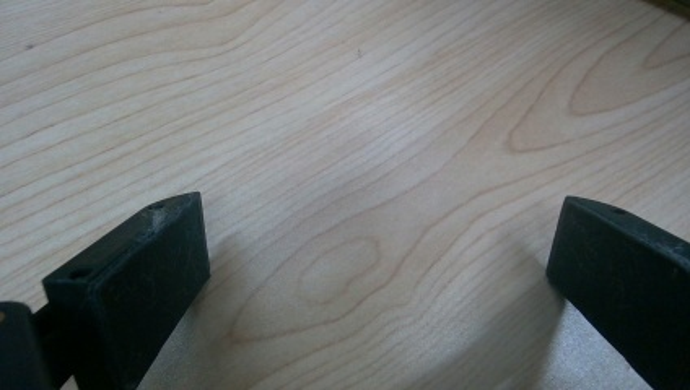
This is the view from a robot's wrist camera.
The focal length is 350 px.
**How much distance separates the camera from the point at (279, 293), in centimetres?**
I'd say 9.3cm.

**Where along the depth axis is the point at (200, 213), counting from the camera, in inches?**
The depth is 3.2in.

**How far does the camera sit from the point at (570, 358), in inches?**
That's 3.4in.

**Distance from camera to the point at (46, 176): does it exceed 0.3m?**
No

